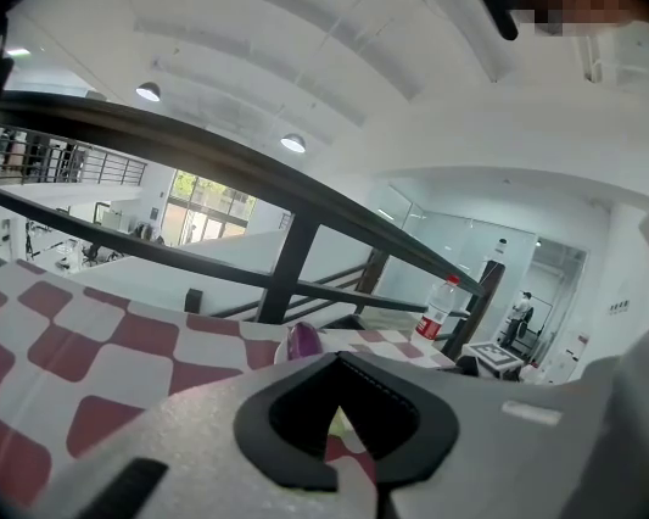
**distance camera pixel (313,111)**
The camera is 12.4 feet from pixel (313,111).

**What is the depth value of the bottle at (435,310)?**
1.5 feet from the camera.

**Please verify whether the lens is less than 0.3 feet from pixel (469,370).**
no

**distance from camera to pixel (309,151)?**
It's roughly 17.3 feet from the lens.

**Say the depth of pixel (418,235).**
14.1 feet, roughly.

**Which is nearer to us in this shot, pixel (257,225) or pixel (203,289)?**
Pixel (203,289), I think.

